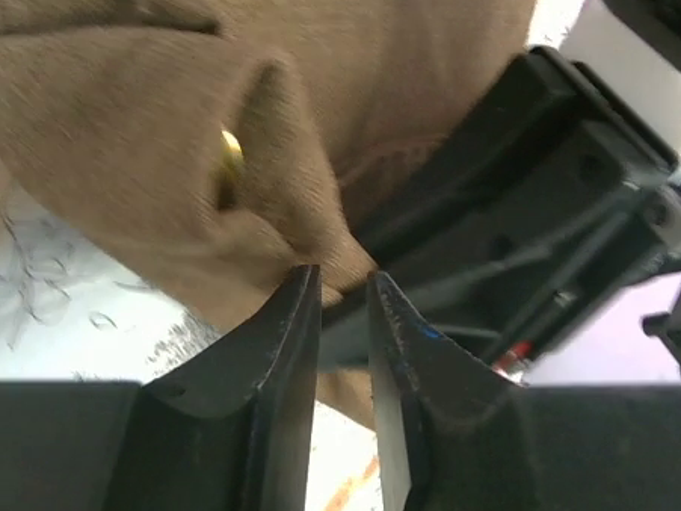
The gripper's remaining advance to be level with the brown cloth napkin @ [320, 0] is 7.2 cm.
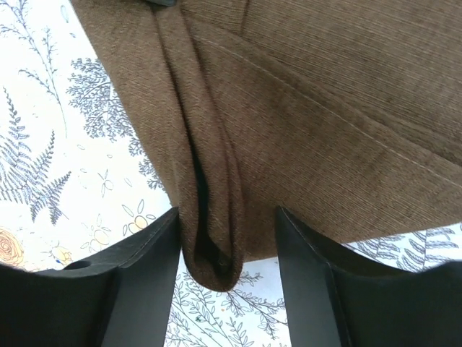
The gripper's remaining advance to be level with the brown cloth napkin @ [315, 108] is 2.9 cm.
